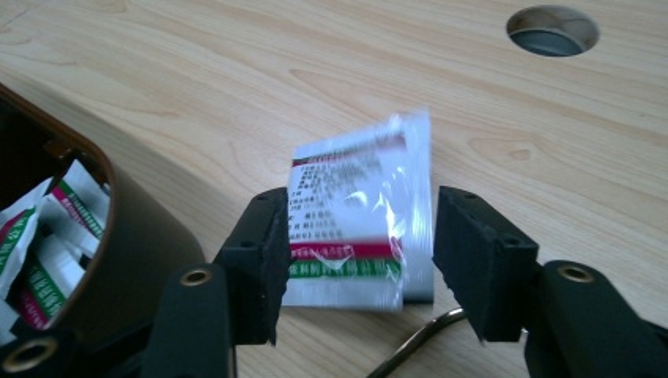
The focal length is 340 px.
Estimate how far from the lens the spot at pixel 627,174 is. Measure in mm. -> 150 millimeters.
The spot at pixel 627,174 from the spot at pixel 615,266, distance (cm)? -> 4.7 centimeters.
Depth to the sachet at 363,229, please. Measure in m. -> 0.145 meters.
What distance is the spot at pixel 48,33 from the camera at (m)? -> 0.273 meters.
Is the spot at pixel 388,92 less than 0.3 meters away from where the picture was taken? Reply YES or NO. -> YES.
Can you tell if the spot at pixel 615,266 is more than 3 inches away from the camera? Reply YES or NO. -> YES.
